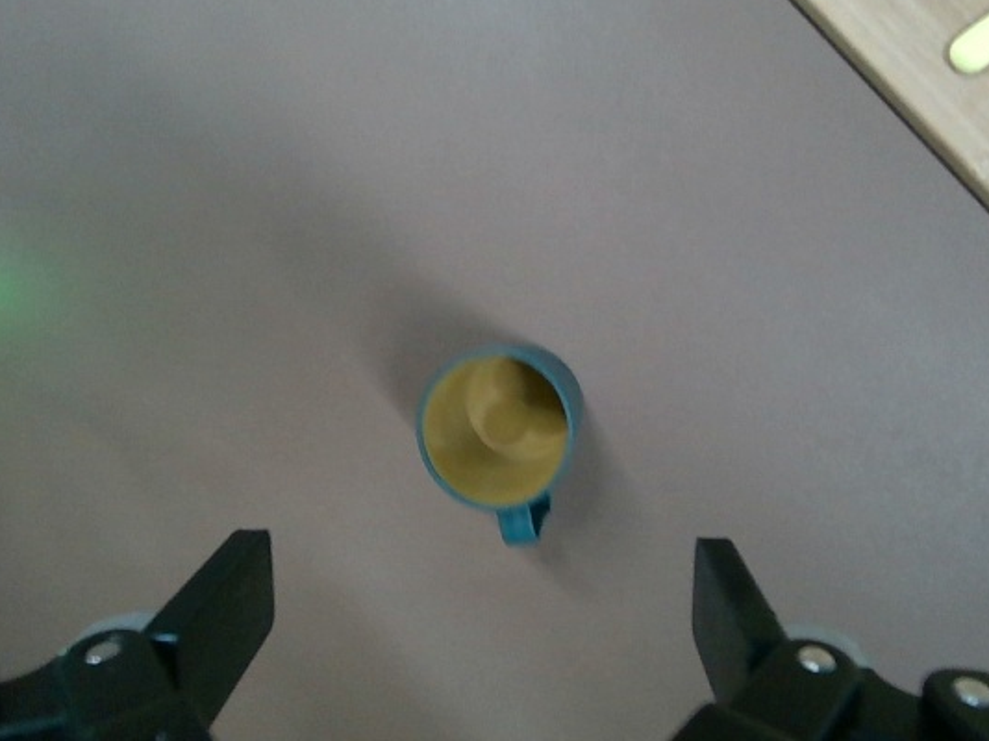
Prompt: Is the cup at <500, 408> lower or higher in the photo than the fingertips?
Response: Higher.

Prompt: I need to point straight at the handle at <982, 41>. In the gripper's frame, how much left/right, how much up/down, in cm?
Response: Right: 26.3 centimetres / up: 18.8 centimetres.

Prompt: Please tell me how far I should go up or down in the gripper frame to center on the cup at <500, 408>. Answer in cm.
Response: Down: 3.1 centimetres.

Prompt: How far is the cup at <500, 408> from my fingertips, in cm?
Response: 29.7 centimetres.

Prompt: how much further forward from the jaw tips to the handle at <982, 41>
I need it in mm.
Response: 251 millimetres.

